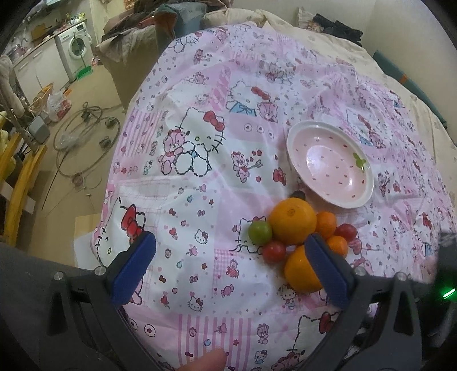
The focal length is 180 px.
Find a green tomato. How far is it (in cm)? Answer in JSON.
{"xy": [260, 232], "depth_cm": 20.5}
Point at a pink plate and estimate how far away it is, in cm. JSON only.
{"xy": [329, 161], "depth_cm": 30.8}
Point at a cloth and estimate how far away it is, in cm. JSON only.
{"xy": [197, 169], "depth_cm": 24.0}
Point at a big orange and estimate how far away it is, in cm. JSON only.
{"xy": [292, 219], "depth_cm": 19.9}
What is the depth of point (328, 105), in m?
0.39
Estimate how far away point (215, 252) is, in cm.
19.4
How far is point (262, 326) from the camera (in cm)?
15.0
